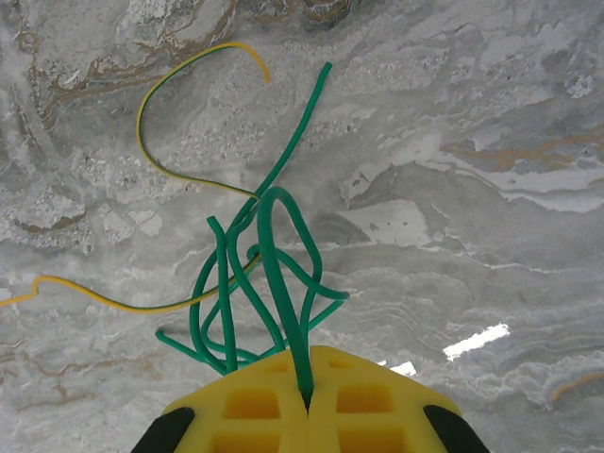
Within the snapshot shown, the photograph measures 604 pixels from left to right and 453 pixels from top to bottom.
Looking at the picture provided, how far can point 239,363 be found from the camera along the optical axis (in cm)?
17.0

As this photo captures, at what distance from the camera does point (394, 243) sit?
15.6cm

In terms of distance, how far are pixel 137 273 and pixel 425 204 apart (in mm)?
135

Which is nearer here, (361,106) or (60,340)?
(361,106)

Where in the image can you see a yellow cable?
(139, 118)

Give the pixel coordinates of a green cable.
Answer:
(269,274)

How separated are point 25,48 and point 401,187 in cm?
18.6

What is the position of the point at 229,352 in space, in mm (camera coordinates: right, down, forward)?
(-31, 53, 156)

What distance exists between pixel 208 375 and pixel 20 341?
0.10 metres

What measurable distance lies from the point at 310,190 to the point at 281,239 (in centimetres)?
2.5

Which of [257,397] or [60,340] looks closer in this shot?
[257,397]

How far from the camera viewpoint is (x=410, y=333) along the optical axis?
15.8cm

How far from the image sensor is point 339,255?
16.0 cm

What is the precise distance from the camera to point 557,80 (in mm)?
141

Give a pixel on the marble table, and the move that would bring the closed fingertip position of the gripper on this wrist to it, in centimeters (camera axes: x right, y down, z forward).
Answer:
(491, 189), offset (7.5, -5.1, 5.5)

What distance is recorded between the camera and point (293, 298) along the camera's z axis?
165 millimetres

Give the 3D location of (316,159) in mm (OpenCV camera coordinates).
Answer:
(6, -29, 157)

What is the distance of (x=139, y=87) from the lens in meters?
0.17

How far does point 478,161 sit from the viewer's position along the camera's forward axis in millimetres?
148
